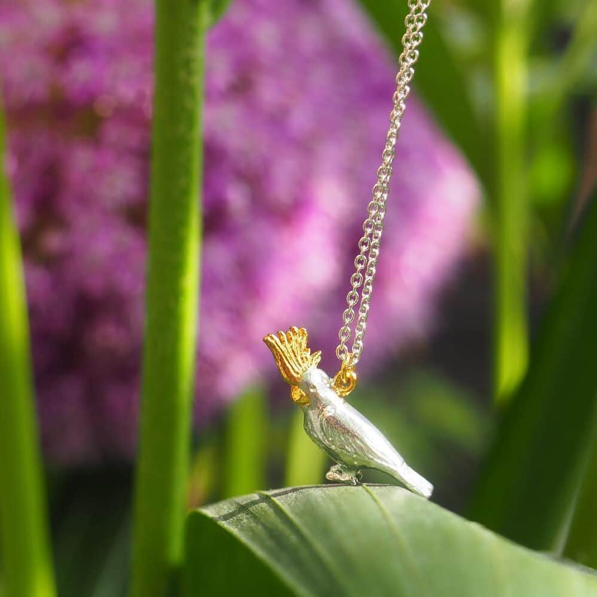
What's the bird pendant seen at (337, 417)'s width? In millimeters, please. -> 8 millimeters
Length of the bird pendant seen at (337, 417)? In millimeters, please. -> 23 millimeters
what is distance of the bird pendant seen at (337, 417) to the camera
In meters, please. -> 0.121 meters
